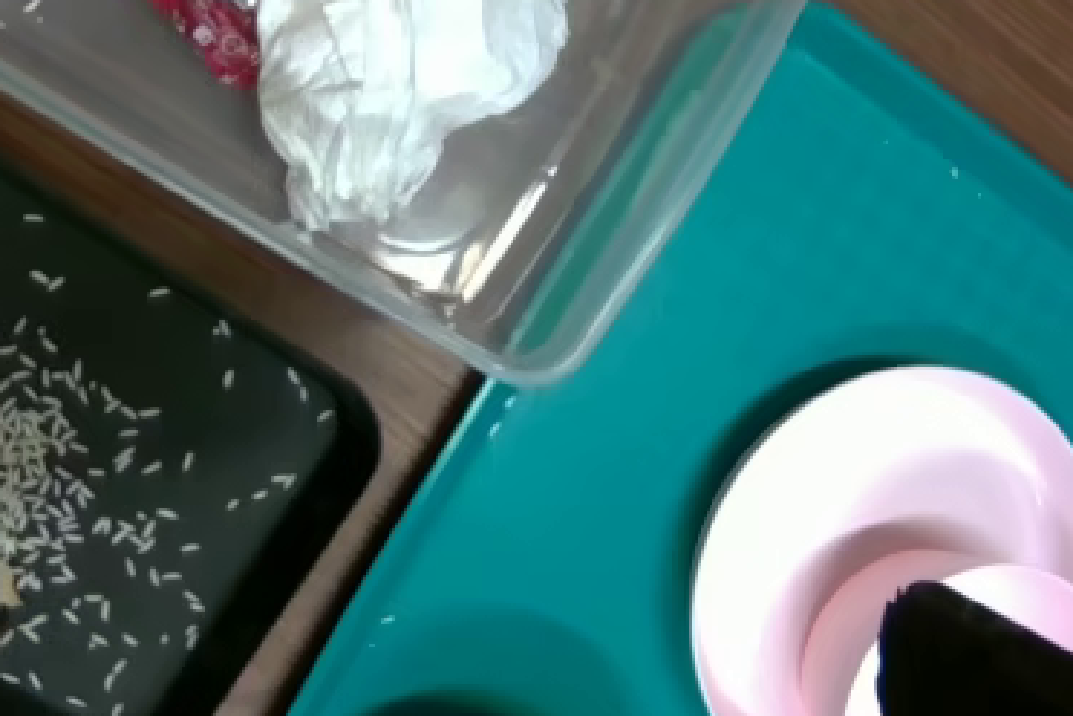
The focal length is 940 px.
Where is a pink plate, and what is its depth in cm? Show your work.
Pixel: (918, 460)
Edges: (702, 693), (1054, 426)
Size in the image = sqrt((1054 - 702)**2 + (693 - 426)**2) = 442 px
True size ~ 18.3 cm
Depth = focal length * true size / size in the image = 940 * 18.3 / 442 = 38.9 cm
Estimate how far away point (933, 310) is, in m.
0.391
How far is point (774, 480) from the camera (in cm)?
37.2
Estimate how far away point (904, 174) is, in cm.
38.4
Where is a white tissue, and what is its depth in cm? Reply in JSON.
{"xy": [413, 27], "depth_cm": 29.6}
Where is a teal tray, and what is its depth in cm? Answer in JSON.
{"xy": [881, 243], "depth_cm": 38.4}
